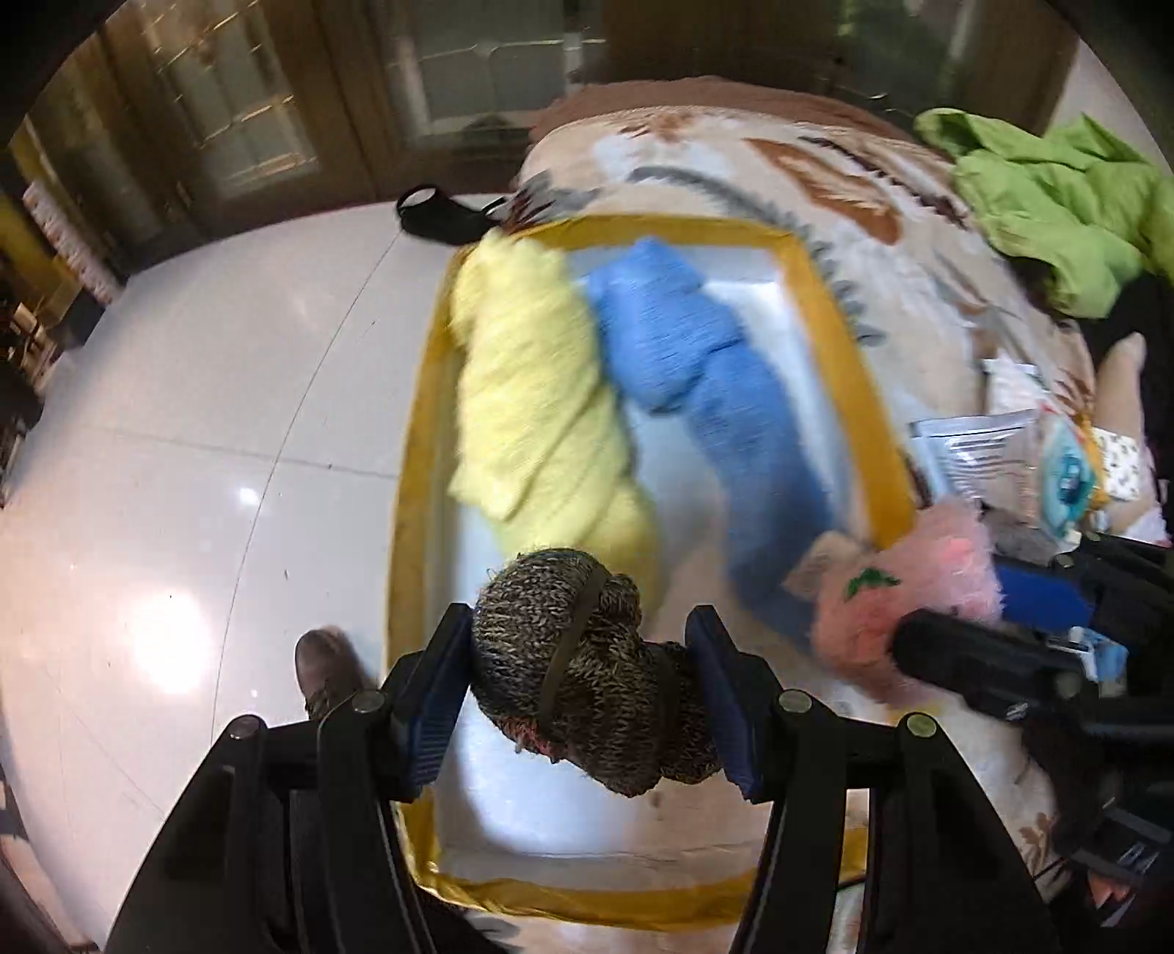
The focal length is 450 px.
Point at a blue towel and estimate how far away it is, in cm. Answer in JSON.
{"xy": [679, 349], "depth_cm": 16.3}
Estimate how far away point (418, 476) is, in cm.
16.6
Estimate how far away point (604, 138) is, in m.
0.309
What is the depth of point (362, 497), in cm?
65.2
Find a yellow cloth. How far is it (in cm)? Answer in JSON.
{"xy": [544, 452], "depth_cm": 16.3}
